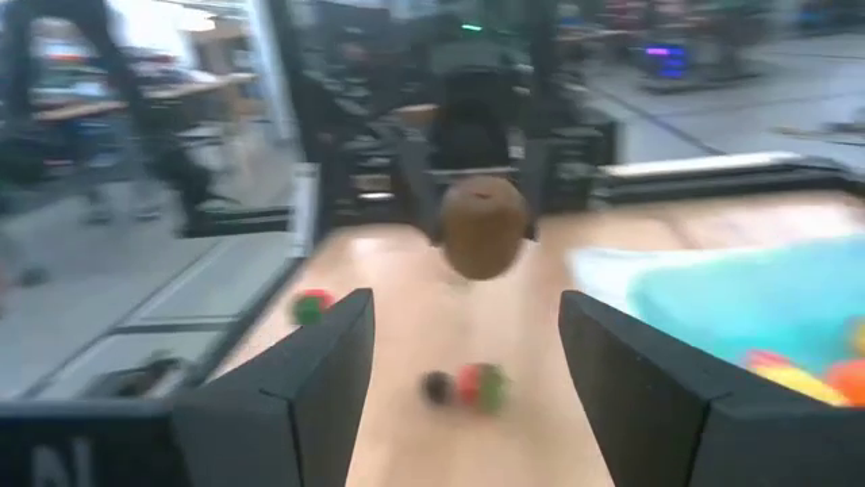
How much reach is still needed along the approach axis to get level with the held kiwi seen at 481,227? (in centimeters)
Looks like 14cm.
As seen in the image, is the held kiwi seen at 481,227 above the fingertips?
Yes.
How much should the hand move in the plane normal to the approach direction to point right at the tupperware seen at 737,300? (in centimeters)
It's 23cm right and 11cm down.
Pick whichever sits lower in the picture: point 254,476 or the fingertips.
Point 254,476 is lower in the picture.
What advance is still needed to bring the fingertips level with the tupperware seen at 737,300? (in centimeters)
Close to 21cm.
